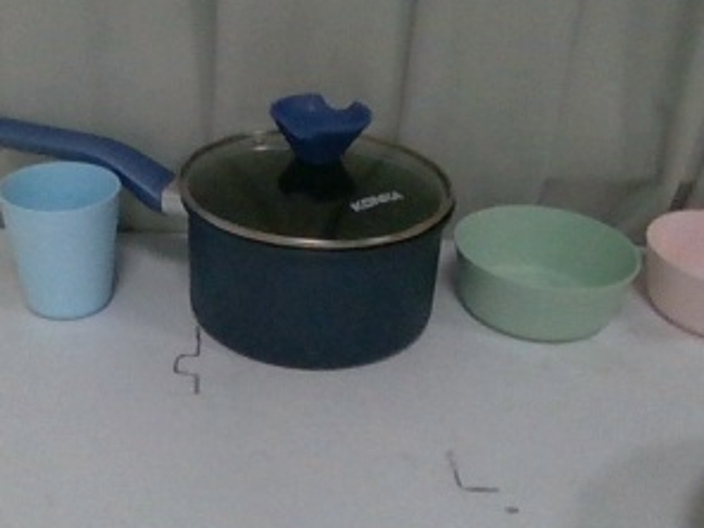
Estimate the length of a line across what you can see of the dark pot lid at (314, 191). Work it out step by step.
True size ≈ 16.6 cm
Opposite edges: (179, 182), (452, 201)
Size in the image = √((452 - 179)² + (201 - 182)²) = 274 px
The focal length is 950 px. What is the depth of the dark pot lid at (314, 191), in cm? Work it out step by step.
Depth = focal length · true size / size in the image = 950 · 16.6 / 274 = 57.6 cm
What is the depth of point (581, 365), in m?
0.595
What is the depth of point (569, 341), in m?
0.616
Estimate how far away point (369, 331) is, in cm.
57.0
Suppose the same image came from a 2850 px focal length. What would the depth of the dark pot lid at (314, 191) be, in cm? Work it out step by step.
Depth = focal length · true size / size in the image = 2850 · 16.6 / 274 = 172.7 cm
